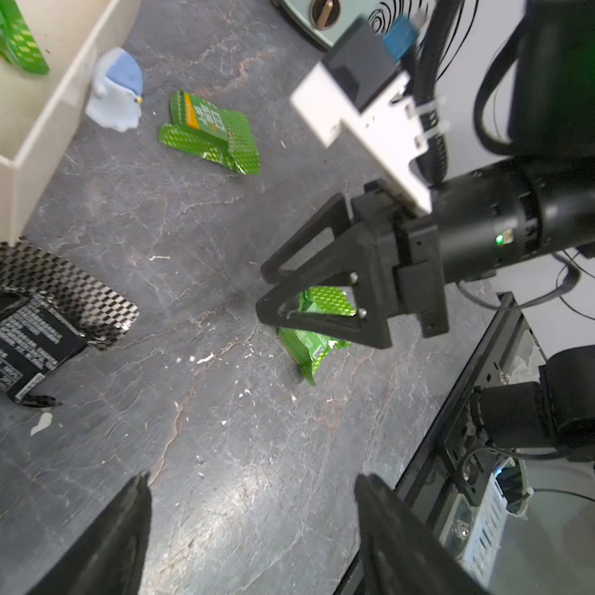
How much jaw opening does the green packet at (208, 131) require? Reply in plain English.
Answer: The green packet at (208, 131) is approximately 1.8 inches in width.
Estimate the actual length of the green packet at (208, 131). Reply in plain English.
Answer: A ruler laid along the green packet at (208, 131) would read about 3.1 inches.
